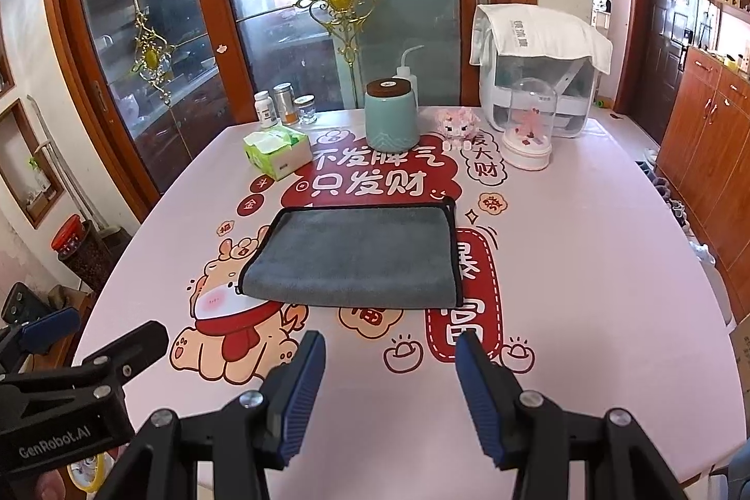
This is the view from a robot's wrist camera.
1. how big is the cloth at column 332, row 257 lengthwise
(in centimetres) Roughly is fine.
30 centimeters
2. What's nearer the camera in this picture, the pink toy at column 459, row 128 or the cloth at column 332, row 257?
the cloth
